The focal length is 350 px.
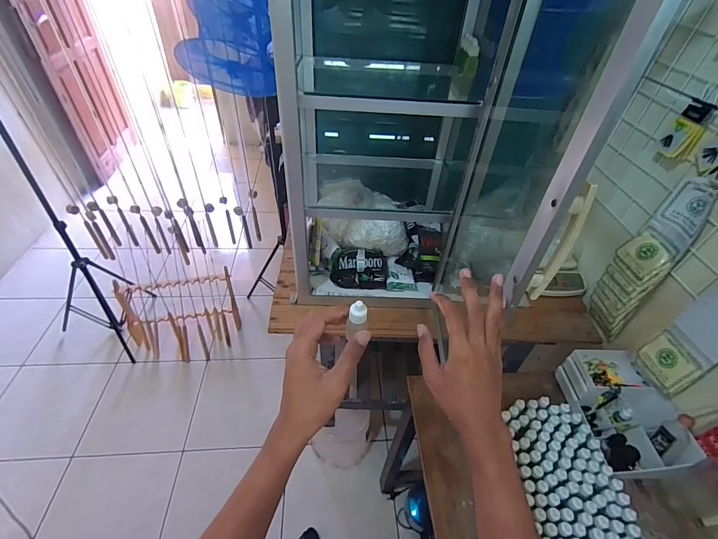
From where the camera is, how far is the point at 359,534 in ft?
3.835

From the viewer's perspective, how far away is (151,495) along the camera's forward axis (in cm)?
122.0

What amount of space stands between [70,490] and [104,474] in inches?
4.01

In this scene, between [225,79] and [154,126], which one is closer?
[225,79]

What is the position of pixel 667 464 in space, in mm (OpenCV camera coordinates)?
(570, 359, 638)

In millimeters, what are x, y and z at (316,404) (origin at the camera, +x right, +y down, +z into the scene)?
(-41, 130, 332)

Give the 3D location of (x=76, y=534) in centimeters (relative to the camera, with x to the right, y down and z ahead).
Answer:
(-91.3, 85.7, 112.1)

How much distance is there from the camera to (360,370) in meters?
1.200

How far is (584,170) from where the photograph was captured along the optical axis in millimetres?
283

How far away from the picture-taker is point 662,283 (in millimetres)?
694

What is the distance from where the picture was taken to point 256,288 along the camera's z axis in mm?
1776

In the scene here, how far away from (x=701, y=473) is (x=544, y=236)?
22.91 inches

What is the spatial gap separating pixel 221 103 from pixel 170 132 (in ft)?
0.637

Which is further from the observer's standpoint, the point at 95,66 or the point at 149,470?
the point at 149,470

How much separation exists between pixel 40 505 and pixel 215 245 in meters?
1.046

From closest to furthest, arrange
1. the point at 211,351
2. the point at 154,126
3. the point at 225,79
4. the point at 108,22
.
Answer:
the point at 225,79, the point at 108,22, the point at 154,126, the point at 211,351

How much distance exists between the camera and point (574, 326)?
832 mm

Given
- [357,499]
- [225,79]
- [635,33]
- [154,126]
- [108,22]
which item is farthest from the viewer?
[357,499]

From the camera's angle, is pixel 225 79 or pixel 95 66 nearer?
pixel 225 79

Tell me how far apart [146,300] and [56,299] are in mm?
551

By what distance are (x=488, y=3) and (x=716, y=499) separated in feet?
3.099

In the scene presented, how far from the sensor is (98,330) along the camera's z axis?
162.4 cm

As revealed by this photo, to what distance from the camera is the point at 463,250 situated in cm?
90.4
